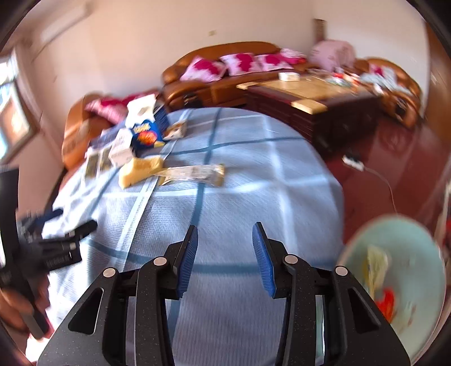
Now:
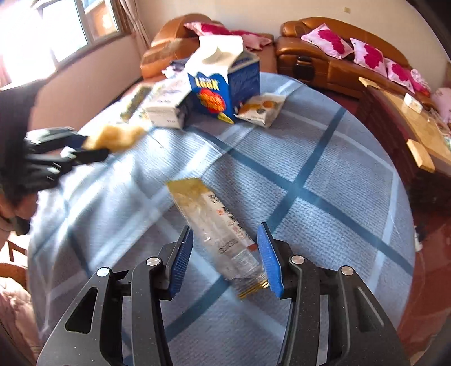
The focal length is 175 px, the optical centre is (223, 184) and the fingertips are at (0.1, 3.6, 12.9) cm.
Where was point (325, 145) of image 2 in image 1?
[217, 127]
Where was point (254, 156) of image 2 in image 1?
[183, 149]
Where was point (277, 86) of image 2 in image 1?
[178, 116]
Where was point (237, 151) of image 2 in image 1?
[174, 152]
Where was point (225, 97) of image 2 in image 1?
[156, 130]
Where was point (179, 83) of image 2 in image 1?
[122, 137]
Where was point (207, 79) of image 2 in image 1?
[140, 125]
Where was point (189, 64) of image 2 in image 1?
[127, 121]
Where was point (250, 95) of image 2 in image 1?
[166, 126]
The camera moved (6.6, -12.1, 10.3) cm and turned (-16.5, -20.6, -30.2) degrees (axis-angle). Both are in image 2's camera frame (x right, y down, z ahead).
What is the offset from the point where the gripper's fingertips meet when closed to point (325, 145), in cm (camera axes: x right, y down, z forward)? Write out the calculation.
Match in image 1: (217, 127)
Lens distortion: large, but it has little effect on this depth
Corrected for the turn = (217, 127) rotated by (16.5, 20.6, 30.2) degrees = (338, 82)
Parallax in y = 82 - 145 = -63 px
Pixels from centre = 82 - 184 = -102 px
Depth = (focal length * move down - pixels from centre * move ahead) / parallax = (175 * (-12.1) - (-102) * 10.3) / (-63) = (-2117.5 - (-1050.6)) / (-63) = -1066.9 / (-63) = 16.9 cm
Right of the camera ≈ 11.5 cm
Down from the camera ≈ -4.5 cm
Offset = (right, down, depth) - fingertips = (11.5, -4.5, 16.9) - (0.1, 3.6, 12.9) = (11.4, -8.1, 4.0) cm
Between the fingers? no
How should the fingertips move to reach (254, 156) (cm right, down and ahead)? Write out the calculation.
Match in image 1: (183, 149)
Lens distortion: small
Corrected for the turn = (183, 149) rotated by (16.5, 20.6, 30.2) degrees = (284, 93)
Parallax in y = 93 - 156 = -63 px
Pixels from centre = 93 - 184 = -91 px
Depth = (focal length * move down - pixels from centre * move ahead) / parallax = (175 * (-12.1) - (-91) * 10.3) / (-63) = (-2117.5 - (-937.3)) / (-63) = -1180.2 / (-63) = 18.7 cm
Right of the camera = (x - centre x) * depth / focal length = (254 - 223) * 18.7 / 175 = 3.3 cm
Down from the camera = (y - centre y) * depth / focal length = (156 - 184) * 18.7 / 175 = -3.0 cm
Offset = (right, down, depth) - fingertips = (3.3, -3.0, 18.7) - (0.1, 3.6, 12.9) = (3.2, -6.6, 5.8) cm
Between the fingers? no
